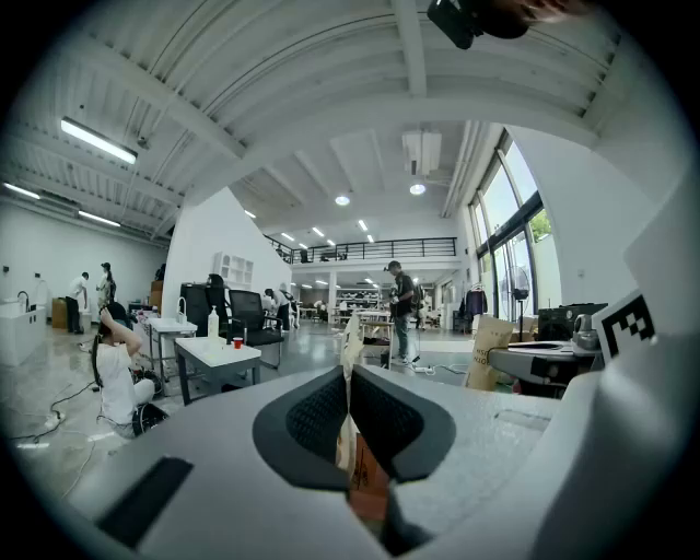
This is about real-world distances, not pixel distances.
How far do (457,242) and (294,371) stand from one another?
6421mm

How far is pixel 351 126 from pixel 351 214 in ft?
19.93

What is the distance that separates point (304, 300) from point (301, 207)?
4430mm

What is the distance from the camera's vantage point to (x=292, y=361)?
2212 mm

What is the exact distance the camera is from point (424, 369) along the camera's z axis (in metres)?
1.93

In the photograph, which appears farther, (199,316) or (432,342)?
(432,342)

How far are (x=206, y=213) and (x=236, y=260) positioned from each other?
1.29 metres

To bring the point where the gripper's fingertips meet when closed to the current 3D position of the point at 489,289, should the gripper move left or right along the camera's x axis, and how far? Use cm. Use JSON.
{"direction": "right", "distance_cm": 403.6}

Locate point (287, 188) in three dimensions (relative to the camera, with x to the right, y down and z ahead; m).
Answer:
(-2.519, -3.808, 6.100)

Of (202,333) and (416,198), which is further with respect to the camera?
(416,198)

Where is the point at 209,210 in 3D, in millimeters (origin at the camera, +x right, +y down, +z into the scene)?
(-3004, -1528, 2817)

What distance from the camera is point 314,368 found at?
204.8cm

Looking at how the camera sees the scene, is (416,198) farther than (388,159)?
Yes

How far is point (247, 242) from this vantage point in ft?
12.86

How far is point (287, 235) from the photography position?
8416 mm

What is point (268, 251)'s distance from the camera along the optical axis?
4.67 meters

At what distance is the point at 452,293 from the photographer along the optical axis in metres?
5.75

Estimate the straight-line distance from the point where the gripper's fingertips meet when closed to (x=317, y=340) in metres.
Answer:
3.84

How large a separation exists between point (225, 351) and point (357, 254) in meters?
6.55

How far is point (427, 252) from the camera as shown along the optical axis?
234.69 inches

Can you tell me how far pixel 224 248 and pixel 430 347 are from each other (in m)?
5.08

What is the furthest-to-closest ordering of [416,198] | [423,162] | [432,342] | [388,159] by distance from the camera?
[416,198]
[388,159]
[423,162]
[432,342]

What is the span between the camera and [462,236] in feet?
16.57

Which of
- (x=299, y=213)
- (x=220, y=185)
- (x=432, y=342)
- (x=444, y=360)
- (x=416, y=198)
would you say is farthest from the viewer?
(x=299, y=213)

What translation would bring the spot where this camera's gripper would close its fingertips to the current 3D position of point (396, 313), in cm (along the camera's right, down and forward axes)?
(70.7, 42.9, 228.2)

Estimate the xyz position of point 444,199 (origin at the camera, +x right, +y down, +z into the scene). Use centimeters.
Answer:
(379.6, -322.1, 564.4)

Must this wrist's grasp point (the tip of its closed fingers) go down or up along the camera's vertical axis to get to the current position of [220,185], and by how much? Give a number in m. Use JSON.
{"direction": "up", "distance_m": 1.341}
